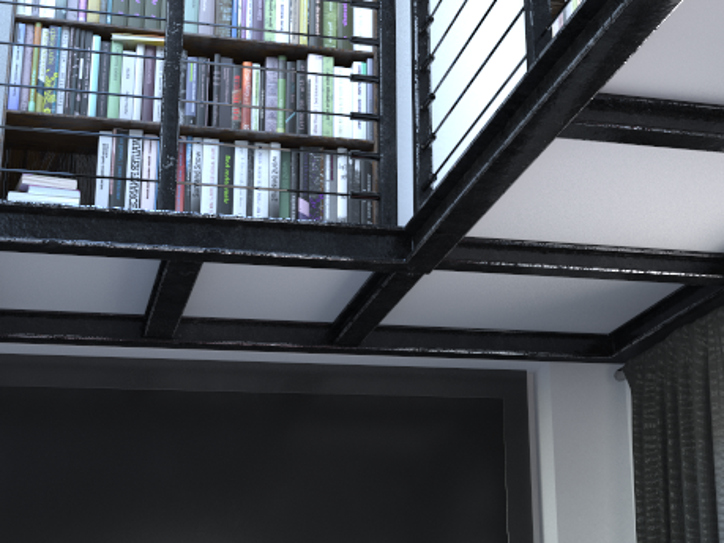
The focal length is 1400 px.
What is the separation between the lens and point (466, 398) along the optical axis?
4.40 metres

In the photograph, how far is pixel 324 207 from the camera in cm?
408

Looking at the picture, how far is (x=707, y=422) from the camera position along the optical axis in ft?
11.8

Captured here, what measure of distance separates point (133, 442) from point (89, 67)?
1076 millimetres

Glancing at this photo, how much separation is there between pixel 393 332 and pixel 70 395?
3.08ft

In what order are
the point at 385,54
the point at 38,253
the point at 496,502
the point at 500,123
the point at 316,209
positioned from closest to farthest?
the point at 500,123 < the point at 38,253 < the point at 385,54 < the point at 316,209 < the point at 496,502

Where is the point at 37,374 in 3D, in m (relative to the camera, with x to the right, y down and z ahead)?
(-0.91, 0.29, 4.14)

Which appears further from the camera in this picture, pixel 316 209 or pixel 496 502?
pixel 496 502

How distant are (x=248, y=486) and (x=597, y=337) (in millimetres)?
1155

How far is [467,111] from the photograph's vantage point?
456 centimetres

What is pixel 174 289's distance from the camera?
11.7ft

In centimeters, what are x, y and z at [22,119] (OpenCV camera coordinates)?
(-92, -42, 396)

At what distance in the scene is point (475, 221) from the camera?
3.04m

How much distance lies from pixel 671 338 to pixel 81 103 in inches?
69.5

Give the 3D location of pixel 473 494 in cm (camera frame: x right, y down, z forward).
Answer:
(35, 68, 432)

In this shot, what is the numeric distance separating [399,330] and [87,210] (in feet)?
4.23

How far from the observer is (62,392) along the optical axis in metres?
4.15

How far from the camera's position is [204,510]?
4.14 m

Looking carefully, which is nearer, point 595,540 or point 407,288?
point 407,288

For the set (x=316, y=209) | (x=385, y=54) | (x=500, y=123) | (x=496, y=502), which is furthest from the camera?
(x=496, y=502)

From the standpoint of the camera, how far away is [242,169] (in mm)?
4049

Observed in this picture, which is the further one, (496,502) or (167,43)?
(496,502)

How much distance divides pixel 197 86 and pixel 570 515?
5.54 feet
